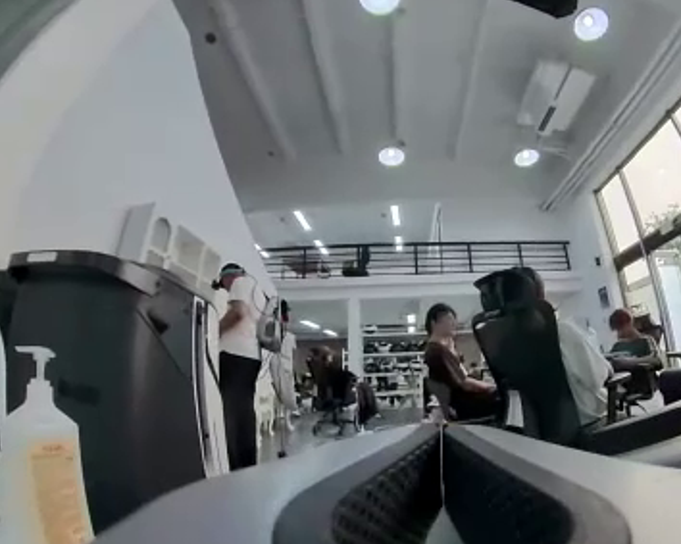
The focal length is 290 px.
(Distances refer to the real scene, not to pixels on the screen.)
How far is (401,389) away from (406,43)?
22.202ft

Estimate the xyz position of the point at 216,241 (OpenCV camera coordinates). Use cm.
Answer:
(-130.8, -32.0, 315.4)

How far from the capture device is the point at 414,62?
4645mm

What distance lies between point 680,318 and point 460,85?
5909mm

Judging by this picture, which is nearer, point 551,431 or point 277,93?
point 551,431

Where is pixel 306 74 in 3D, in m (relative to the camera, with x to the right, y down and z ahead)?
(-0.866, -3.850, 5.343)

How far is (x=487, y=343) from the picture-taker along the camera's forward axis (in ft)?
4.01

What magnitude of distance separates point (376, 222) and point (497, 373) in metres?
6.87

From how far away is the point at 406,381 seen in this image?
5.94 m

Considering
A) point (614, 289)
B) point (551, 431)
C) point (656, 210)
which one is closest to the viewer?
point (551, 431)

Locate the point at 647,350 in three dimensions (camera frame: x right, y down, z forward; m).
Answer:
(2.550, 0.694, 1.511)

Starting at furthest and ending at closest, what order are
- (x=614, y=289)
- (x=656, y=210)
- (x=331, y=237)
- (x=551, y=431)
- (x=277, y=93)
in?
(x=331, y=237)
(x=277, y=93)
(x=614, y=289)
(x=656, y=210)
(x=551, y=431)

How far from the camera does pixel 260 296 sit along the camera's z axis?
2.21 meters

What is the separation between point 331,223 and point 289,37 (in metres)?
4.53

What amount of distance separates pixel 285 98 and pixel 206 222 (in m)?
4.27

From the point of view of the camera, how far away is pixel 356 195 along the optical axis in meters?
7.10

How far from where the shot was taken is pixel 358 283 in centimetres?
656.0

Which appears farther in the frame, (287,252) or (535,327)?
(287,252)

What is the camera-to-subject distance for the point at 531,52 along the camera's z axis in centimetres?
360.8

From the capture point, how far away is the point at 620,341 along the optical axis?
1.83m

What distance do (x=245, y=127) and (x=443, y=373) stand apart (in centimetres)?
675.4

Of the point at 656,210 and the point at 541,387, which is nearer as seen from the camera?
the point at 541,387

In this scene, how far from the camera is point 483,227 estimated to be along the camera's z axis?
628.4 cm
